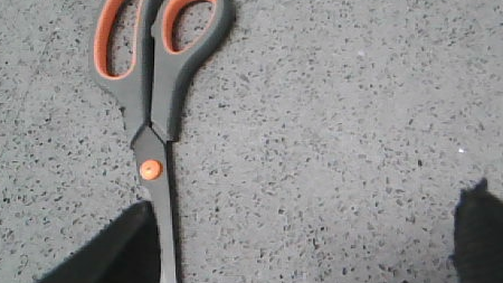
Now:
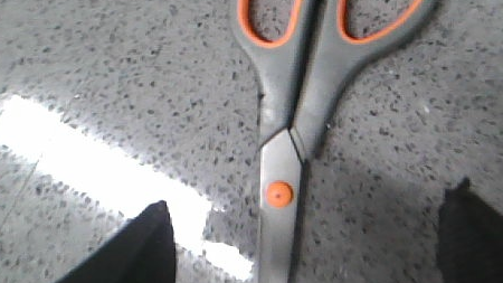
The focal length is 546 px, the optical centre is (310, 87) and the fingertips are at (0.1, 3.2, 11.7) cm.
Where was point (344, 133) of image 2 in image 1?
[194, 117]
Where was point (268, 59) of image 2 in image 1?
[123, 85]
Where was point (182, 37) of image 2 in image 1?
[65, 103]
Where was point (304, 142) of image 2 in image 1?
[162, 129]
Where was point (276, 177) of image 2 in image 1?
[147, 160]
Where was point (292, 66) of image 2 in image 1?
[140, 82]
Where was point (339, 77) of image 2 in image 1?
[174, 77]
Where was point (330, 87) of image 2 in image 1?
[169, 86]
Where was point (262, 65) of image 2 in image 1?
[118, 90]
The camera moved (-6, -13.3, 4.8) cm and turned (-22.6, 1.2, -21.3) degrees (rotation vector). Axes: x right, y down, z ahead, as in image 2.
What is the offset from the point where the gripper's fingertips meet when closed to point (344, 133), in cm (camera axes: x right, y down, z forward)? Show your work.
Same point in image 1: (194, 117)
Lens distortion: small
Corrected for the turn = (194, 117) rotated by (22.6, -1.2, 21.3) degrees = (212, -153)
Shift in y = -153 - 133 = -286 px
Pixels from centre = -153 - 87 = -240 px
Depth = (focal length * move down - pixels from centre * move ahead) / shift = (546 * (-13.3) - (-240) * 4.8) / (-286) = (-7261.8 - (-1152)) / (-286) = -6109.8 / (-286) = 21.4 cm
Right of the camera = (x - centre x) * depth / focal length = (344 - 310) * 21.4 / 546 = 1.3 cm
Down from the camera = (y - centre y) * depth / focal length = (133 - 87) * 21.4 / 546 = 1.8 cm
Offset = (right, down, depth) - fingertips = (1.3, 1.8, 21.4) - (0.1, 3.2, 11.7) = (1.2, -1.4, 9.7) cm
Would closing now pinch that exact spot? no
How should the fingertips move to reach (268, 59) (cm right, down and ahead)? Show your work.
Same point in image 1: (123, 85)
Lens distortion: small
Corrected for the turn = (123, 85) rotated by (22.6, -1.2, 21.3) degrees = (147, -221)
Shift in y = -221 - 59 = -280 px
Pixels from centre = -221 - 87 = -308 px
Depth = (focal length * move down - pixels from centre * move ahead) / shift = (546 * (-13.3) - (-308) * 4.8) / (-280) = (-7261.8 - (-1478.4)) / (-280) = -5783.4 / (-280) = 20.7 cm
Right of the camera = (x - centre x) * depth / focal length = (268 - 310) * 20.7 / 546 = -1.6 cm
Down from the camera = (y - centre y) * depth / focal length = (59 - 87) * 20.7 / 546 = -1.1 cm
Offset = (right, down, depth) - fingertips = (-1.6, -1.1, 20.7) - (0.1, 3.2, 11.7) = (-1.7, -4.3, 9.0) cm
Would closing now pinch that exact spot? no
